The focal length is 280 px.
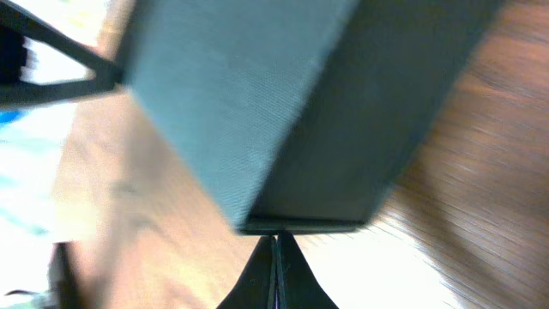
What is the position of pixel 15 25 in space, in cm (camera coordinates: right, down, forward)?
(-13.3, -6.6, 14.3)

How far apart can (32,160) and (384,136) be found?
37.37 inches

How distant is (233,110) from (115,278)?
1.103 ft

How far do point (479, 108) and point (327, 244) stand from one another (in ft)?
0.309

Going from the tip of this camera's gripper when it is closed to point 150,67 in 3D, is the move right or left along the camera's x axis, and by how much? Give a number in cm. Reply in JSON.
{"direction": "left", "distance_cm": 6.5}

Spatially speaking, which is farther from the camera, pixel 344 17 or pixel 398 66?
pixel 398 66

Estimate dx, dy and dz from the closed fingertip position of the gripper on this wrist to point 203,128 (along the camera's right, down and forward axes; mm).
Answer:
(-26, -44, 11)

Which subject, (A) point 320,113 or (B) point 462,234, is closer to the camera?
(A) point 320,113

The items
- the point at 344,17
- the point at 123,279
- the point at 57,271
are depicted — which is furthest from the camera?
the point at 57,271

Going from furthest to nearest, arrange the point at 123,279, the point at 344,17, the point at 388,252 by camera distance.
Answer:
1. the point at 123,279
2. the point at 388,252
3. the point at 344,17

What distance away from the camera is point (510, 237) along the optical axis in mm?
99

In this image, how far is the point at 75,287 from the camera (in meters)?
0.414

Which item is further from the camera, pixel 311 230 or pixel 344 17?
pixel 311 230

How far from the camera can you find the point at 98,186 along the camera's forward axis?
0.449 meters

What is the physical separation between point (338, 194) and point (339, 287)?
6.0 cm

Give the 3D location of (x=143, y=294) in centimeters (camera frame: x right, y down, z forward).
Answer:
(-12.8, 14.1, 27.5)

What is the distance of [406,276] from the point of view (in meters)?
0.120

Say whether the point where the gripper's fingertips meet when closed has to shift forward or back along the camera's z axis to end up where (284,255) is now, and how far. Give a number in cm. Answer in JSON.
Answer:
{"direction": "back", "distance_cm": 2.0}

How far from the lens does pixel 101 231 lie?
0.397 m

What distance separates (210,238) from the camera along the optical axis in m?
0.218

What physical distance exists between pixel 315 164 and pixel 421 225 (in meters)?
0.062

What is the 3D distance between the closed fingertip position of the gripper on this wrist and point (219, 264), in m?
0.127

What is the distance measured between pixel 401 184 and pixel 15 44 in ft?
0.712

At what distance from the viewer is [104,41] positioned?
0.654m

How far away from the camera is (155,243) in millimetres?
279

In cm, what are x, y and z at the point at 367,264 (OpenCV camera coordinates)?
(4.6, 5.3, 13.2)

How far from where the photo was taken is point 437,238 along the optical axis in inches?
4.51
